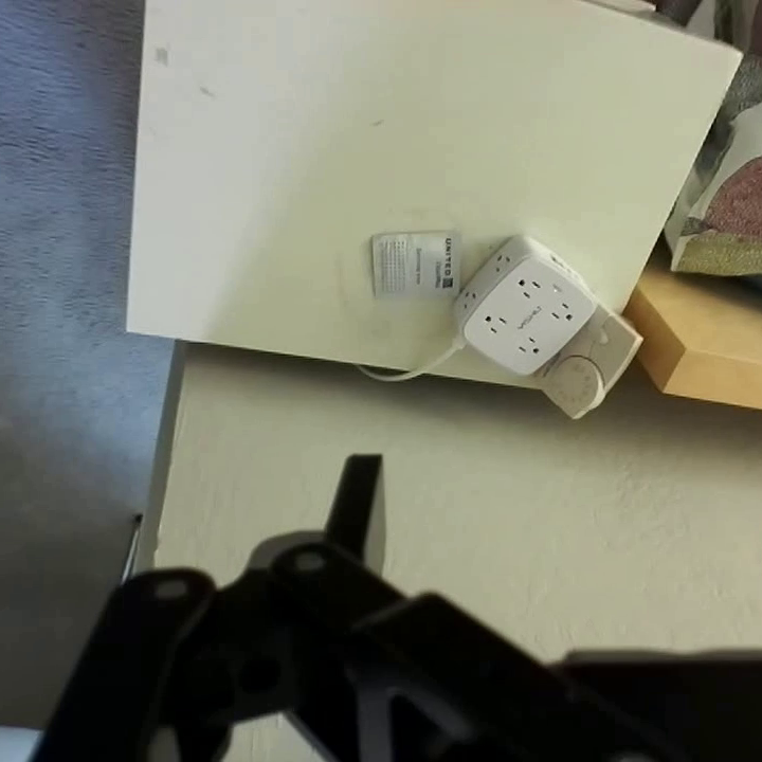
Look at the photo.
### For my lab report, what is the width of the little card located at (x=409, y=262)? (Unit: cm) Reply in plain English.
The physical width of the little card located at (x=409, y=262) comes out to 7.8 centimeters.

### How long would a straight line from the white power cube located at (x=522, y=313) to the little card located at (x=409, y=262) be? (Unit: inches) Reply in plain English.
The direct distance between the white power cube located at (x=522, y=313) and the little card located at (x=409, y=262) works out to 4.5 inches.

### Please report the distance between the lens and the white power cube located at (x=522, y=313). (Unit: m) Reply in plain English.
From where the picture was taken, the white power cube located at (x=522, y=313) is about 0.714 meters away.

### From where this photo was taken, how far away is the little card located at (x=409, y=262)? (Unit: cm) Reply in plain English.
The little card located at (x=409, y=262) has a depth from the camera of 69.6 centimeters.

